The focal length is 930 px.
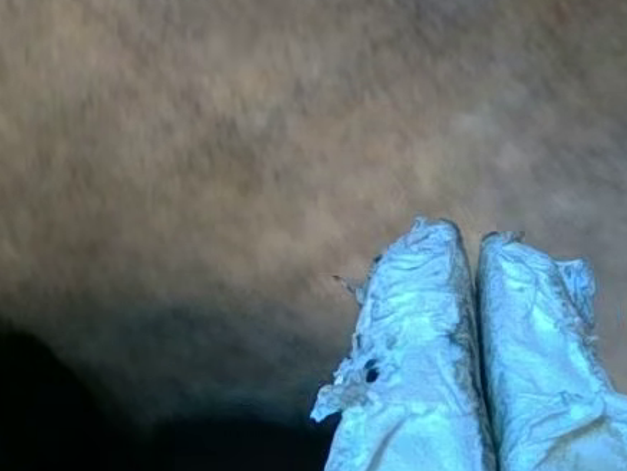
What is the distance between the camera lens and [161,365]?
1.711 ft

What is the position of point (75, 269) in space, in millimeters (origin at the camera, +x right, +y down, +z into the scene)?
(-116, 17, 470)

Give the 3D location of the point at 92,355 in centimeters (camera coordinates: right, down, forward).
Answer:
(-12.1, 6.7, 52.0)

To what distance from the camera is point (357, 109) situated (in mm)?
386

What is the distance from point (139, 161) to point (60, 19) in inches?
2.80

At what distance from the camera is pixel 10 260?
1.539ft

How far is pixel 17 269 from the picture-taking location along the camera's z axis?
474mm

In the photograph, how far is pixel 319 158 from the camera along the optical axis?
406 millimetres

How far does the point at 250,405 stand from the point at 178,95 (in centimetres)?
21.6

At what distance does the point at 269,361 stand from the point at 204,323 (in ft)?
0.142

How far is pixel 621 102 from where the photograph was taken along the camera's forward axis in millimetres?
369

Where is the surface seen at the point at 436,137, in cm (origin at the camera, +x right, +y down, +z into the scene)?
(5.3, -4.1, 39.1)

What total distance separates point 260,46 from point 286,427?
244mm

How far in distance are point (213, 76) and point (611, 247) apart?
0.196 meters

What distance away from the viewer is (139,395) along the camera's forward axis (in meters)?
0.544

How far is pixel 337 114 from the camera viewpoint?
0.388 meters

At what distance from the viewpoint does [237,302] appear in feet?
1.567

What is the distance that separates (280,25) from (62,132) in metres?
0.111
